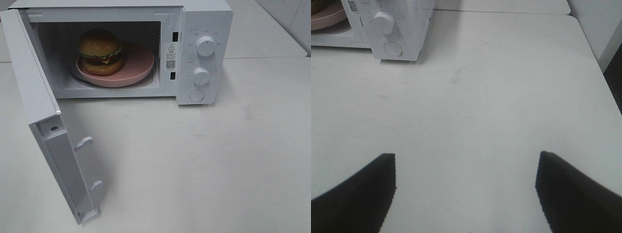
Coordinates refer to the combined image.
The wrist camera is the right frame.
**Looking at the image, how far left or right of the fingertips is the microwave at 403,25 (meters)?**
left 0.11

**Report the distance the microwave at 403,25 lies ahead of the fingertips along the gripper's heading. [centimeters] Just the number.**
38

